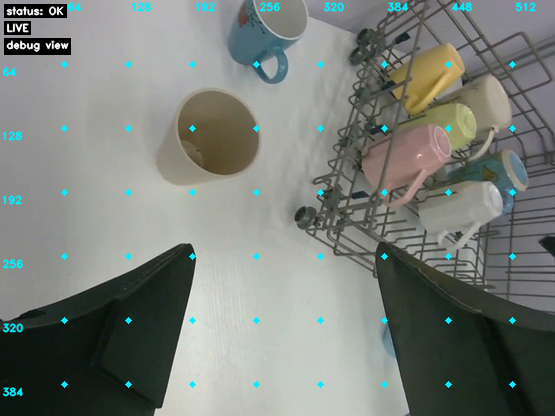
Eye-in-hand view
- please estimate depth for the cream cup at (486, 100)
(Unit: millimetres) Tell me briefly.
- 583 millimetres or so.
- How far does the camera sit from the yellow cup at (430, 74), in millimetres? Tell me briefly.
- 555 millimetres from the camera.
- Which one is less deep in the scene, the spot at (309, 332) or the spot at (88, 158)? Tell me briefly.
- The spot at (88, 158), I think.
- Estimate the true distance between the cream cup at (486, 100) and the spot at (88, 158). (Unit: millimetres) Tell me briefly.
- roughly 622 millimetres
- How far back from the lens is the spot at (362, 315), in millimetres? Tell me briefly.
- It's roughly 561 millimetres from the lens.
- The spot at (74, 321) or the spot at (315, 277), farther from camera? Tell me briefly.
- The farther one is the spot at (315, 277).
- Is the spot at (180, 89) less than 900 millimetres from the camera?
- Yes.
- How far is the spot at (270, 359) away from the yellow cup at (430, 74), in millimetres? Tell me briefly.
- That's roughly 510 millimetres.
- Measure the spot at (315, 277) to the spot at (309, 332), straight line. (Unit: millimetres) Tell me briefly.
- It comes to 80 millimetres.
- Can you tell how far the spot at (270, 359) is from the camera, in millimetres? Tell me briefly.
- 462 millimetres from the camera.
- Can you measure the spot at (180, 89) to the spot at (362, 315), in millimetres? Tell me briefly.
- About 441 millimetres, straight-line.
